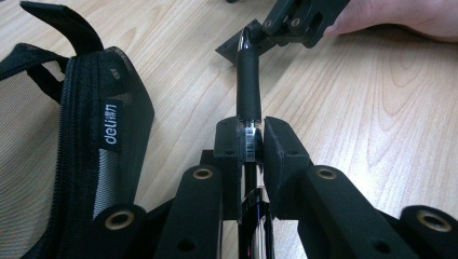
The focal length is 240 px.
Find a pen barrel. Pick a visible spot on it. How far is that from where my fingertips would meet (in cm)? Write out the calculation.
Where the fingertips would meet: pixel (248, 145), depth ≈ 11.4 cm
Pen barrel: pixel (248, 95), depth ≈ 11.0 cm
Forward = object depth - fingertip depth = 11.0 - 11.4 = -0.4 cm
Right of the fingertips ≈ 0.0 cm
Down from the fingertips ≈ -2.4 cm
Straight-line distance = √(forward² + right² + down²) = √((-0.4)² + 0.0² + (-2.4)²) = 2.4 cm
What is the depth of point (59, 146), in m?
0.080
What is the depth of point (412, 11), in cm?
14.7
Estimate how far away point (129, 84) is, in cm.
12.2
